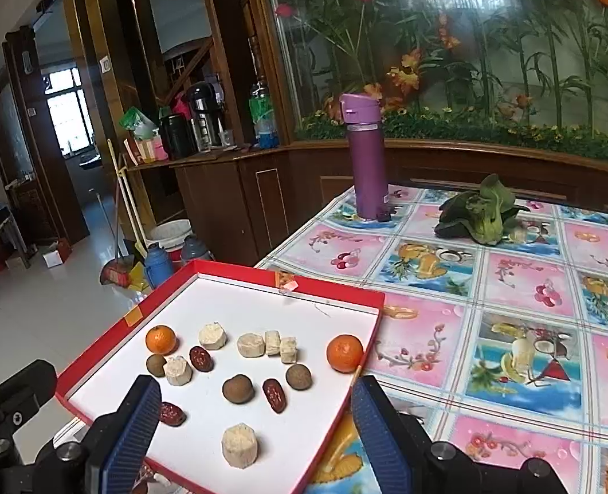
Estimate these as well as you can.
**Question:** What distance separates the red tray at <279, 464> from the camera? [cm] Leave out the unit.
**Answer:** 21.9

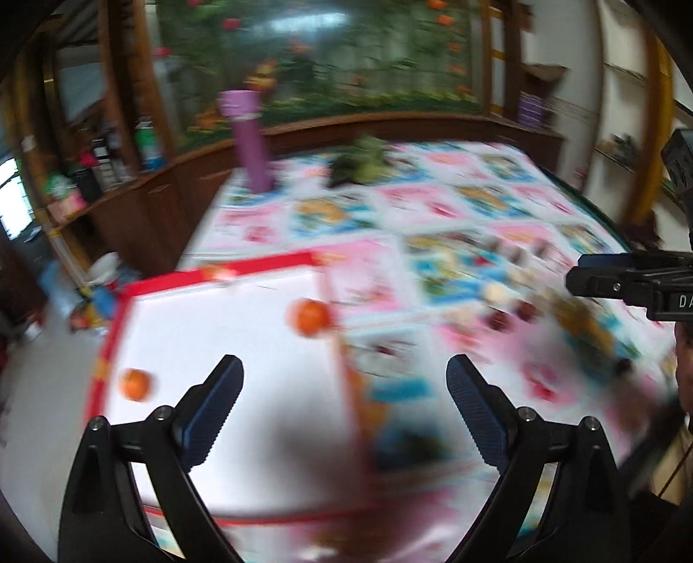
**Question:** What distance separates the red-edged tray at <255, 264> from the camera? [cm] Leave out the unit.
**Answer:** 28.9

